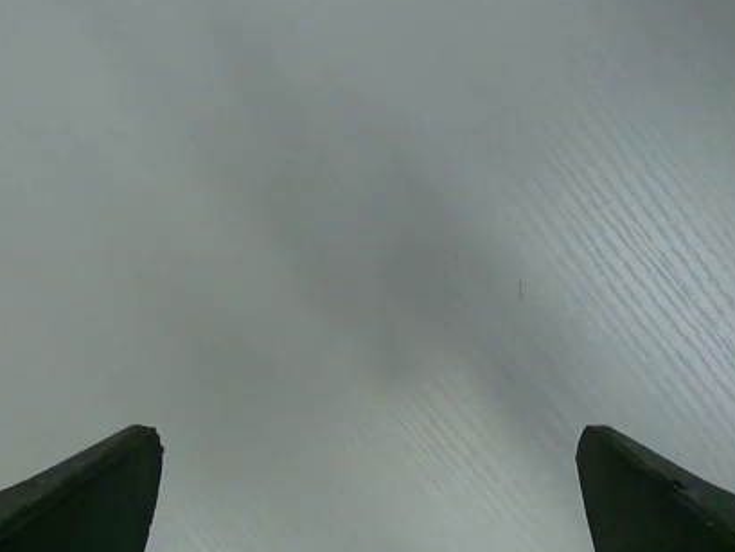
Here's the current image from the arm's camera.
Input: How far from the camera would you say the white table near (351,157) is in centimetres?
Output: The white table near (351,157) lies at roughly 27 cm from the camera.
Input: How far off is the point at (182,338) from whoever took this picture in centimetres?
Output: Looking through the camera, the point at (182,338) is about 29 cm away.
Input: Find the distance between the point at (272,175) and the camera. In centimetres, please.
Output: The point at (272,175) has a depth from the camera of 28 cm.
